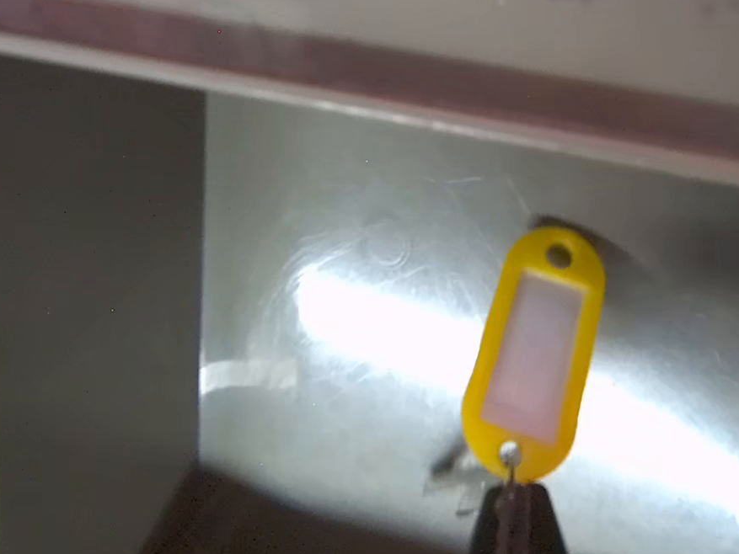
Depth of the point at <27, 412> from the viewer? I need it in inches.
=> 4.9 in
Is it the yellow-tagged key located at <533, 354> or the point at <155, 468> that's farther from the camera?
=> The point at <155, 468>
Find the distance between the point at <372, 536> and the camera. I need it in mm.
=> 162 mm
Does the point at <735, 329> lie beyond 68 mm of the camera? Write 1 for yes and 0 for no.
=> 1
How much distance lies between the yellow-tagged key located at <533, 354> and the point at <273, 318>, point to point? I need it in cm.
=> 6.9 cm
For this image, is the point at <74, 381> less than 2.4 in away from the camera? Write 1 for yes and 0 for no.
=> 0
